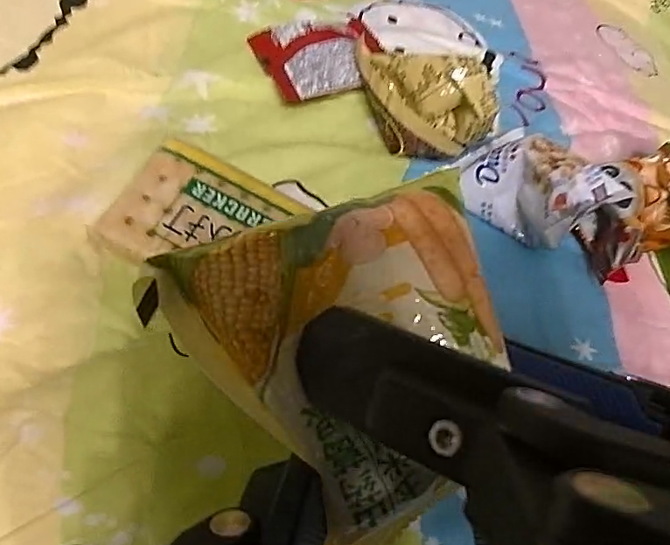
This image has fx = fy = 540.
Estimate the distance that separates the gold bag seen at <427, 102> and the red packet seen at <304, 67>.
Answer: Approx. 6.5 cm
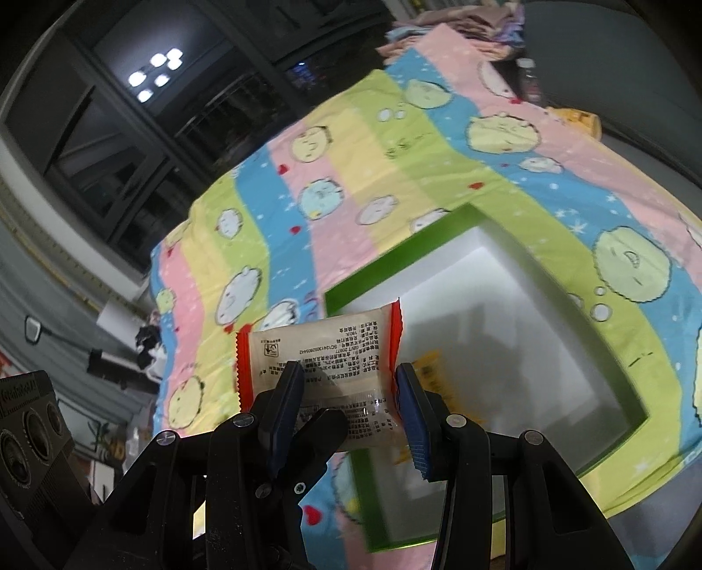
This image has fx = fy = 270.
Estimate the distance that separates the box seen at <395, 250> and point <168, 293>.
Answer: Approx. 70.7 cm
